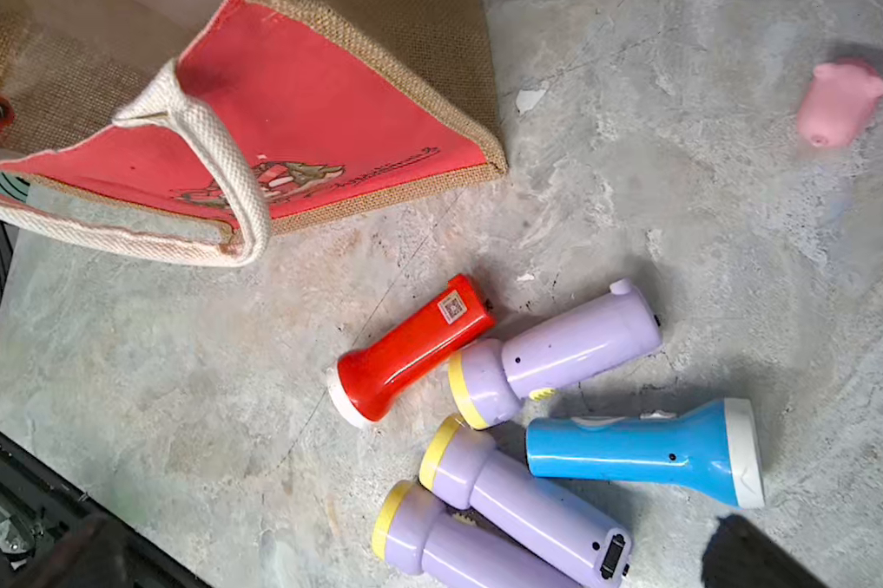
To avoid crossing, the arm entering from the image's left edge should take which object, the soft woven off-white handle at pixel (162, 106) or the red flashlight at pixel (377, 369)?
Answer:
the soft woven off-white handle
Trimming the picture strip by strip from its top, does the soft woven off-white handle at pixel (162, 106) survive longer than the red flashlight at pixel (377, 369)?
Answer:
no
If a pointer landed on the soft woven off-white handle at pixel (162, 106) when it was meant for the red flashlight at pixel (377, 369), which direction would correct it, left or right?
Answer:
right
With two side-by-side cameras at this spot, which would have the bigger pixel offset between views: the soft woven off-white handle at pixel (162, 106) or the red flashlight at pixel (377, 369)?
Answer:
the soft woven off-white handle
